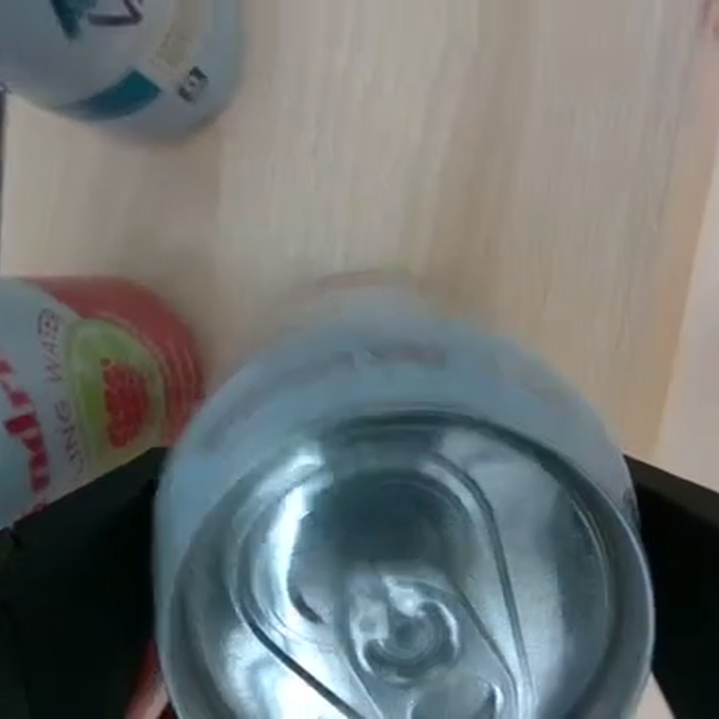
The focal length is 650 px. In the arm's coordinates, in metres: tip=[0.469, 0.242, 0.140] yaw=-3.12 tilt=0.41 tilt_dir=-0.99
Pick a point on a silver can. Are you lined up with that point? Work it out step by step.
Silver can: at (400, 562)
Going straight down, the gripper lands at: (383, 478)
Offset right in the picture ≈ 0.007 m
Offset up in the picture ≈ -0.003 m
Picture right, in the arm's axes = (cos(yaw), sin(yaw)) = (cos(-3.12), sin(-3.12)) = (-1.000, -0.022)
Picture up, in the arm's axes = (-sin(yaw), cos(yaw)) = (0.022, -1.000)
Move = offset right × picture right + offset up × picture up = 0.007 × (-1.000, -0.022) + (-0.003) × (0.022, -1.000) = (-0.007, 0.003) m
Goal = tip + move = (0.469, 0.242) + (-0.007, 0.003) = (0.462, 0.245) m
Length of the move = √((-0.007)² + 0.003²) = 0.008 m
Lined up (within 0.02 m)? 0.008 < 0.02, so yes
